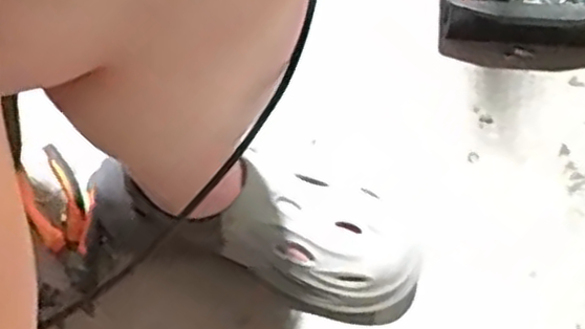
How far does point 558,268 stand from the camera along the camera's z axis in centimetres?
66.0

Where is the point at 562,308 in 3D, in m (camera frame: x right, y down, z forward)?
(0.243, 0.130, 0.645)

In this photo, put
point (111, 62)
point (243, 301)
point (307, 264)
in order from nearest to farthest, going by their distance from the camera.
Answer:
point (111, 62), point (307, 264), point (243, 301)

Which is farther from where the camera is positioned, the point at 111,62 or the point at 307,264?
the point at 307,264

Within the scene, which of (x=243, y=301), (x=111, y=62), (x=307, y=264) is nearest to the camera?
(x=111, y=62)

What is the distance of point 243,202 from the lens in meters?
0.598

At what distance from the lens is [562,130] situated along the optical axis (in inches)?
28.22

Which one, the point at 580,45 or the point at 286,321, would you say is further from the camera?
the point at 580,45

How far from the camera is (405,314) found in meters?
0.653

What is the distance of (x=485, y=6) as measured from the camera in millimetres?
700

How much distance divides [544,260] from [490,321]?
0.080 meters

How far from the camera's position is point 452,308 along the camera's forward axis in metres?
0.646

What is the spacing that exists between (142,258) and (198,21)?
458 millimetres

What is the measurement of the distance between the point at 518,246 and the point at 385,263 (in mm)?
155

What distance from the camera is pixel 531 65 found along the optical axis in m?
0.754

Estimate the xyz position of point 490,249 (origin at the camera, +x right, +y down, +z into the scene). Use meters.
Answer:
(0.182, 0.079, 0.662)

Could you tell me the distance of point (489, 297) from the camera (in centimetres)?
64.8

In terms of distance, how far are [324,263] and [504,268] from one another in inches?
6.95

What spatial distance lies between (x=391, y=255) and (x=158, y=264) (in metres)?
0.226

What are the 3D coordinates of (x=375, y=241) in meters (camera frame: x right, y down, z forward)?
(0.069, 0.063, 0.596)

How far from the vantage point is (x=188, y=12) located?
0.256 m

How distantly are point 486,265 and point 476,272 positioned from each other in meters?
0.012

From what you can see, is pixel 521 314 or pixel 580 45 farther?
pixel 580 45
